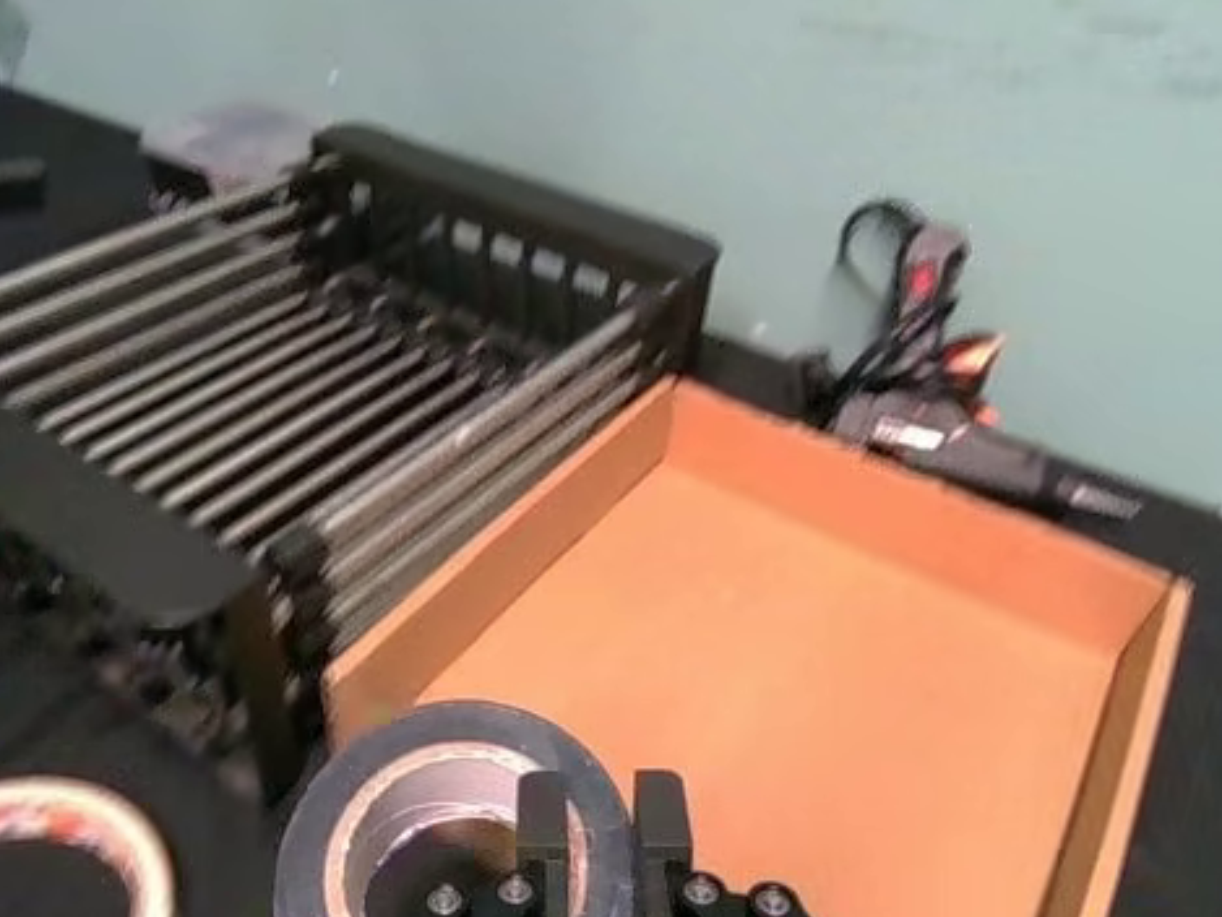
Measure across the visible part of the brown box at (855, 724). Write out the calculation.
Real size ≈ 20.2 cm
Endpoints: (469, 545), (1124, 849)
Size in the image = √((1124 − 469)² + (849 − 545)²) = 722 px
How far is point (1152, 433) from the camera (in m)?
0.436
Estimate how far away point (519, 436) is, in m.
0.348
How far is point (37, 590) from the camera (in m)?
0.347
